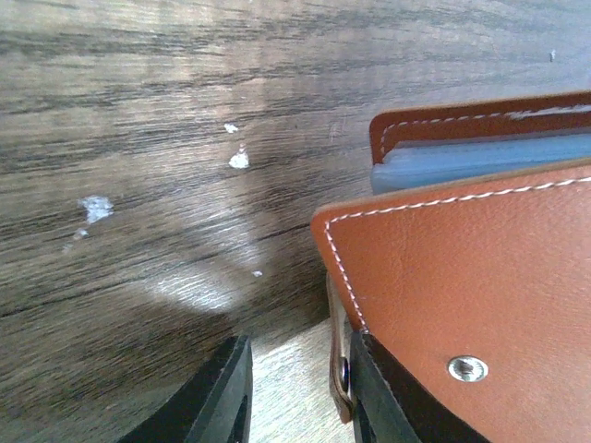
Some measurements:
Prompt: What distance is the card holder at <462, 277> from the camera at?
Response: About 7.3cm

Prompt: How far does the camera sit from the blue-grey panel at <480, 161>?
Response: About 6.8cm

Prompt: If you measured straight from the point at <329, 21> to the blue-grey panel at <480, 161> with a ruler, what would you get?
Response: About 5.7cm

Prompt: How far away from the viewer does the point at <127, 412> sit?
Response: About 8.3cm

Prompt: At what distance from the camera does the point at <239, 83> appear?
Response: About 8.4cm

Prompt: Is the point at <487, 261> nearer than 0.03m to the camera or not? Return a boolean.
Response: False

